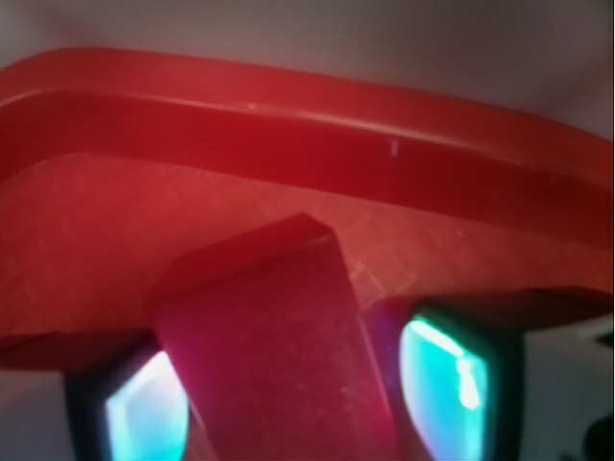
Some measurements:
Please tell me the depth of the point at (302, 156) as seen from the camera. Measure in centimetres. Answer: 7.3cm
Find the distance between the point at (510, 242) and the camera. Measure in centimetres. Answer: 7.6cm
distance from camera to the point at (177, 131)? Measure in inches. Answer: 2.9in
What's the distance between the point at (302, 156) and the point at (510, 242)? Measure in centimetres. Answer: 5.6cm
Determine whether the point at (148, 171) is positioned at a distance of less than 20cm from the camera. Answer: yep
